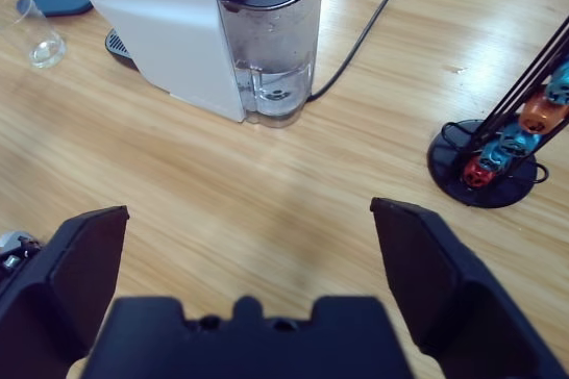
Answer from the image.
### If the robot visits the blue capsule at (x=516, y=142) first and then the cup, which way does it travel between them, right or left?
left

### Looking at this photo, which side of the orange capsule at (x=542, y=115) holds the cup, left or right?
left

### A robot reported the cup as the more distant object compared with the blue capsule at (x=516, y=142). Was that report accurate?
yes

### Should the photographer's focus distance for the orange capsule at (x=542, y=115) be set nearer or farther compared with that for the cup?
nearer

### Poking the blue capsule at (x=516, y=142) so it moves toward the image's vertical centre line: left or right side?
right

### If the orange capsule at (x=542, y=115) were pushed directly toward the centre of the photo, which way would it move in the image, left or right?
left

